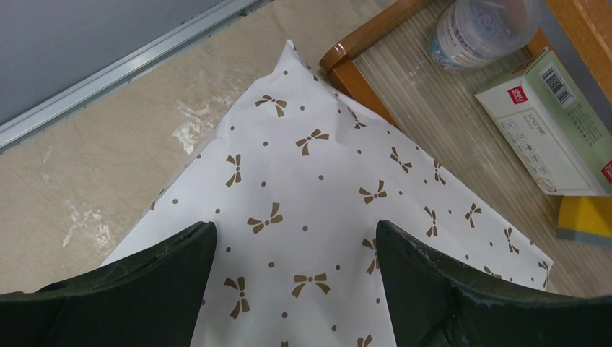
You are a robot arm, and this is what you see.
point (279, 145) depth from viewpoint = 16.9 cm
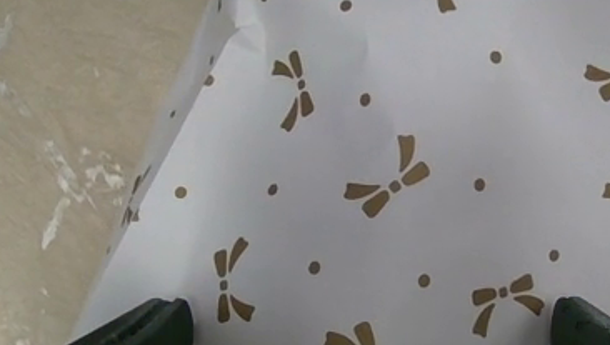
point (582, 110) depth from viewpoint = 14.4 cm
